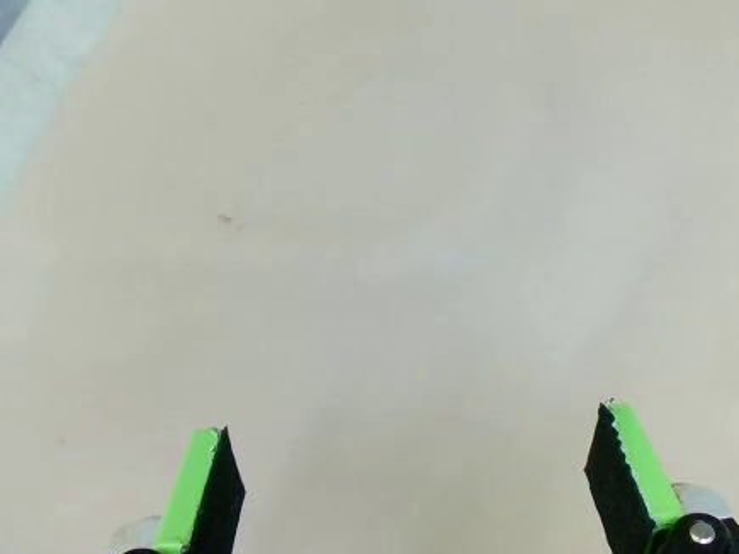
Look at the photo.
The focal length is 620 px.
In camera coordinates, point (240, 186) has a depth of 38.7 centimetres.
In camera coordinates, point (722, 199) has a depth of 34.2 centimetres.
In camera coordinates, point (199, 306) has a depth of 38.3 centimetres.
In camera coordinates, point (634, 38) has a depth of 35.8 centimetres.
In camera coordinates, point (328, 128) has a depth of 38.2 centimetres.
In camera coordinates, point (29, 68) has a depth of 147.4 centimetres.
